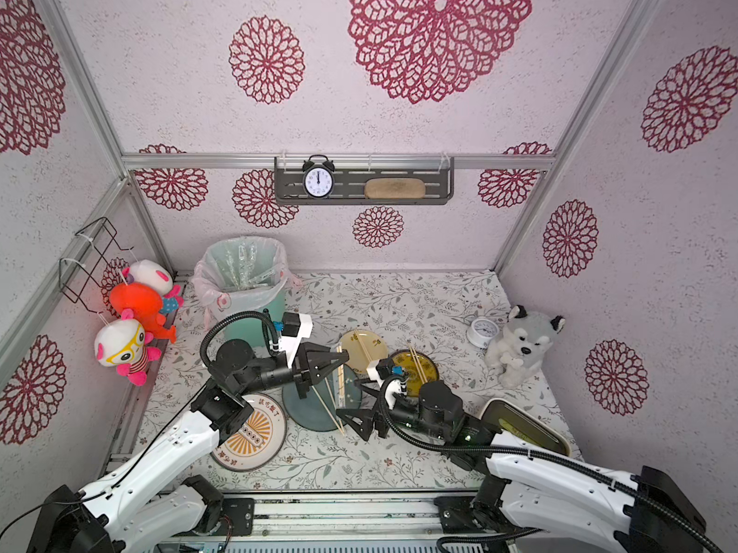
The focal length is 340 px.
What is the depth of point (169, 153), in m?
0.945
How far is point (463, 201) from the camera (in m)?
1.072
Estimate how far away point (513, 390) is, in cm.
95.0
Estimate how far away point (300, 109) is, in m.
0.859
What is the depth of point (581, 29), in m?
0.742
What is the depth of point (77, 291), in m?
0.735
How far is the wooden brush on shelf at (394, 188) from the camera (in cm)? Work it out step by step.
Actual size ≈ 16.7 cm
Edge pixels: (364, 188), (425, 188)
Size in pixels = 425 - 364 = 61 px
Distance = focal length × actual size / size in pixels = 340 × 16.7 / 61 = 93.1 cm
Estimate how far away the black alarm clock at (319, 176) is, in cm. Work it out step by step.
Actual size ≈ 12.2 cm
Edge pixels: (319, 153), (319, 198)
Size in pixels = 198 - 153 = 45 px
Distance = focal length × actual size / size in pixels = 340 × 12.2 / 45 = 92.2 cm
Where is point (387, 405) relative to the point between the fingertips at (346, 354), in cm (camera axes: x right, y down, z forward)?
8.0, 9.9, 2.5
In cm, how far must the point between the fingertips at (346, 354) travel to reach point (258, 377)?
16.2
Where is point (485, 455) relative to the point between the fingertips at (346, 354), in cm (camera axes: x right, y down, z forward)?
21.9, 15.2, -6.9
